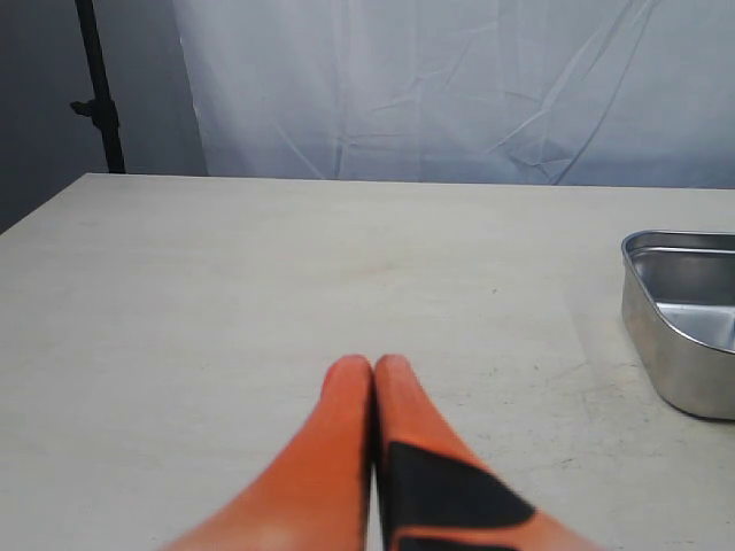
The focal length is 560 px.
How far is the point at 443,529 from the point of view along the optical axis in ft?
0.201

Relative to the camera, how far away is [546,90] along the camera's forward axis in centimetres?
70.7

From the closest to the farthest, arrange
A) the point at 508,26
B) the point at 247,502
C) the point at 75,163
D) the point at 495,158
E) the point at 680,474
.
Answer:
the point at 247,502 → the point at 680,474 → the point at 508,26 → the point at 495,158 → the point at 75,163

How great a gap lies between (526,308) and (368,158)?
0.373 metres

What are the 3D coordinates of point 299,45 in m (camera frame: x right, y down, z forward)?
(-0.084, -0.257, 0.712)

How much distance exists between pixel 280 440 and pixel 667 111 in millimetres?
623

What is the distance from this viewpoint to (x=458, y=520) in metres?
0.063

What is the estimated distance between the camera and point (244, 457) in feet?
1.127

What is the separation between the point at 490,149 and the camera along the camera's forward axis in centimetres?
75.0

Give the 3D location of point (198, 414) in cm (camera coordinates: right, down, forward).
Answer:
(-11.0, 10.8, 37.3)

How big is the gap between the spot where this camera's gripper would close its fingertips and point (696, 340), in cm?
29.2

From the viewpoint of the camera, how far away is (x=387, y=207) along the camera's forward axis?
64.8 cm

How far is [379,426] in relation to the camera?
0.315ft

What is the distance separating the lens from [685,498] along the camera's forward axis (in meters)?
0.319

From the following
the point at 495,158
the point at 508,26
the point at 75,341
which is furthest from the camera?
the point at 495,158

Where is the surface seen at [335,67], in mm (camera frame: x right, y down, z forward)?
(-39, -233, 720)

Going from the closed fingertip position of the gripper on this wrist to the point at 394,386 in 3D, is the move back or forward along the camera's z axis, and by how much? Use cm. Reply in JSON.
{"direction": "back", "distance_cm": 1.9}

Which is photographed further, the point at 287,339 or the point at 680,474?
the point at 287,339

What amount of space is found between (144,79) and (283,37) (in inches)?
7.89

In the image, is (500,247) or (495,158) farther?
(495,158)

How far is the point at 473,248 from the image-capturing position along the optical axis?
0.563m

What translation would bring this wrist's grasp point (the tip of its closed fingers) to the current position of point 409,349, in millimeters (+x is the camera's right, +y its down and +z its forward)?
(31, 43, 310)

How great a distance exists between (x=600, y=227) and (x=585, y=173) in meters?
0.176

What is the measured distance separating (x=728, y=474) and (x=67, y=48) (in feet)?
2.838

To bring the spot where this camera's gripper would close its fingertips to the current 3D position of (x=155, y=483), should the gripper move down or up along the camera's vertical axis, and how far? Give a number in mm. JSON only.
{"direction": "down", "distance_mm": 102}

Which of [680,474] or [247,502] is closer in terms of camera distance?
[247,502]

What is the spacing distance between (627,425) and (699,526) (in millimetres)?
71
